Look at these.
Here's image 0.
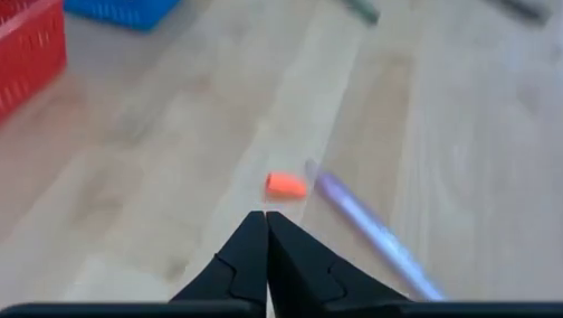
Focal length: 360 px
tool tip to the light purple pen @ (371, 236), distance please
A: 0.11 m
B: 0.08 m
A
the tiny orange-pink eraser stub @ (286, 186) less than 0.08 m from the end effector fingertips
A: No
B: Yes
A
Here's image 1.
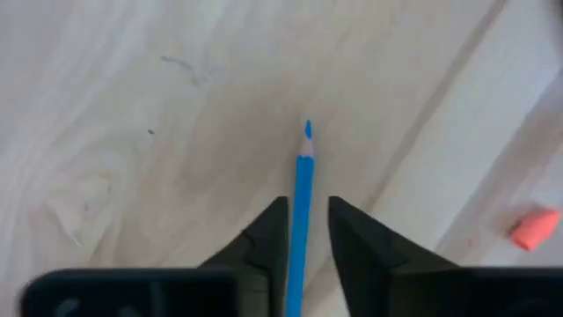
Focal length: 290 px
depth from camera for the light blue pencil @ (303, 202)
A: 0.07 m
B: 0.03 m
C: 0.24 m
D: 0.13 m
D
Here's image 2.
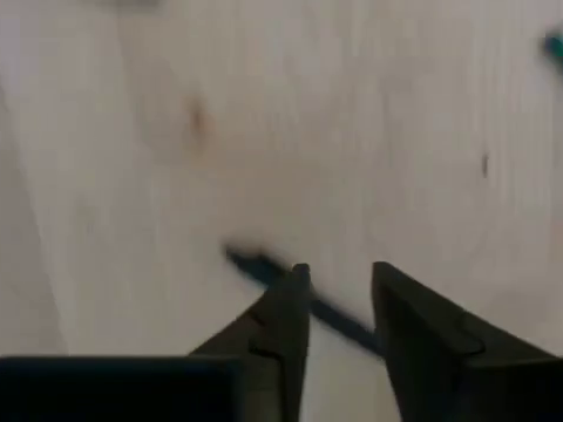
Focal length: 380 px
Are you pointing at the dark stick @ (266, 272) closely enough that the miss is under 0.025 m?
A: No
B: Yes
A
